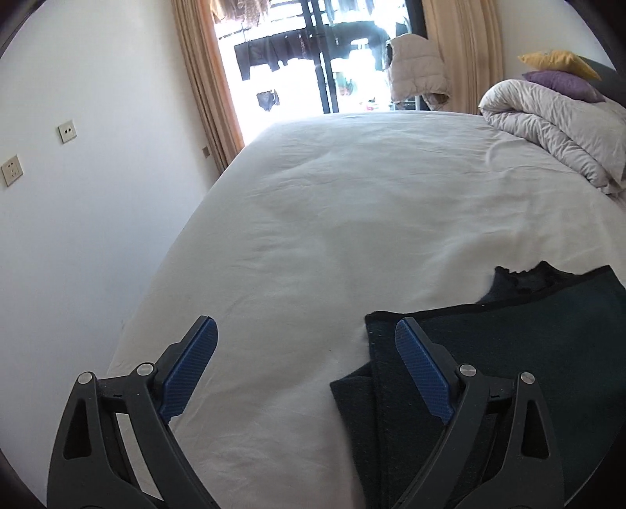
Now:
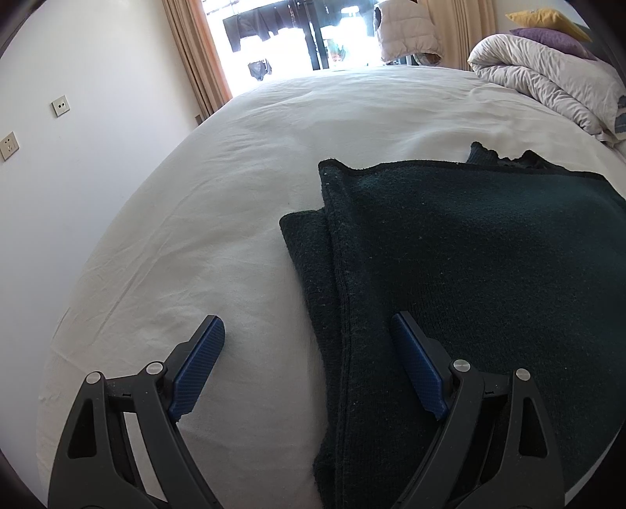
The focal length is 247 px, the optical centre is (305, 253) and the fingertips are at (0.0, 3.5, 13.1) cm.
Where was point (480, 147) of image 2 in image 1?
[503, 272]
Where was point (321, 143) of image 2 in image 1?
[353, 259]
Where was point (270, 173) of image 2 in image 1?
[306, 302]
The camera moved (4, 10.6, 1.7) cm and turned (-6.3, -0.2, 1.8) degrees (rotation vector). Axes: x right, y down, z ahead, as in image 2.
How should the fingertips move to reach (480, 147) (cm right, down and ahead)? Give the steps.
In image 1: (503, 272)
Lens distortion: too large to triangulate
Depth ≈ 21.0 cm
Right of the camera ≈ 20.2 cm
Down from the camera ≈ -12.3 cm
From the fingertips = (right, down, depth) - fingertips = (20.2, -12.3, 21.0) - (0.0, 3.5, 13.1) = (20.2, -15.8, 7.9) cm
Between the fingers? no
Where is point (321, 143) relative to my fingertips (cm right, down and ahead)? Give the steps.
In image 1: (353, 259)
Lens distortion: too large to triangulate
Depth ≈ 27.8 cm
Right of the camera ≈ 1.9 cm
Down from the camera ≈ -13.4 cm
From the fingertips = (right, down, depth) - fingertips = (1.9, -13.4, 27.8) - (0.0, 3.5, 13.1) = (1.9, -16.9, 14.7) cm
Between the fingers? no
